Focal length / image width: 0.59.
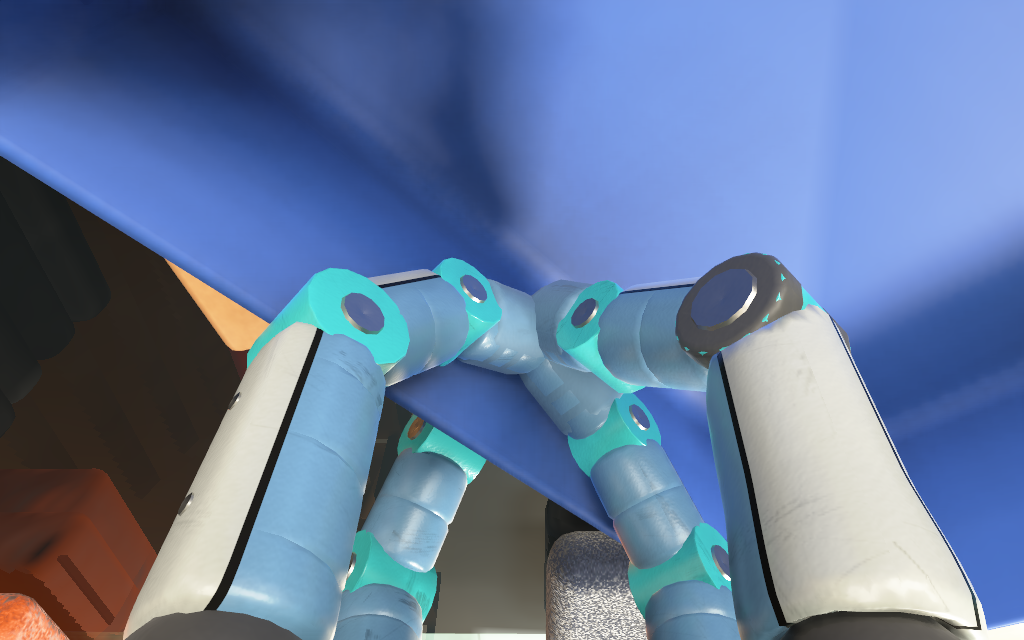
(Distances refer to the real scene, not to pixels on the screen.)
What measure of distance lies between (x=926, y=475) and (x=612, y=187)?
107mm

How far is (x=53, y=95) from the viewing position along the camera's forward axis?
80mm

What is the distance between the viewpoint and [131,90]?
0.292 feet

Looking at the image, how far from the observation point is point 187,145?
0.091m

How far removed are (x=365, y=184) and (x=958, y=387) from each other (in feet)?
0.489

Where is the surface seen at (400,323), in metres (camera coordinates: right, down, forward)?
(-0.015, 0.000, 0.080)

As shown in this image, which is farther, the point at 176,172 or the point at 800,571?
the point at 176,172

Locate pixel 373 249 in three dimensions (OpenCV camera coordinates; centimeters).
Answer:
(-2.4, -1.2, 10.9)

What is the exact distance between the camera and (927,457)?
0.154 m

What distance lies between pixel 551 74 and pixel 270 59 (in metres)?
0.052

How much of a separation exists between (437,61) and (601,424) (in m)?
0.073

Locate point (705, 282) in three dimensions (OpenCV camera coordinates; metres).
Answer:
(0.024, -0.005, 0.078)

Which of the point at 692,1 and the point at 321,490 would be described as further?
the point at 692,1

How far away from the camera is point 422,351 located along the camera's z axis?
0.282 ft

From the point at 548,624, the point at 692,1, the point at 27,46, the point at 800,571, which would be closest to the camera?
the point at 800,571

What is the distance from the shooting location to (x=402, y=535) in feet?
0.358

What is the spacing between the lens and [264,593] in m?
0.047

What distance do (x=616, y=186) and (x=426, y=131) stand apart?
40 millimetres

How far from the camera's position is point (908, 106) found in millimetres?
110

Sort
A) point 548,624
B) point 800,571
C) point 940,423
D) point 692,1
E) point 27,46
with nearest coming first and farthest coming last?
point 800,571 → point 27,46 → point 692,1 → point 940,423 → point 548,624

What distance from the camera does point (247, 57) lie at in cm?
11.1

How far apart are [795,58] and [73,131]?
110 millimetres

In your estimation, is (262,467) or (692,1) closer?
(262,467)
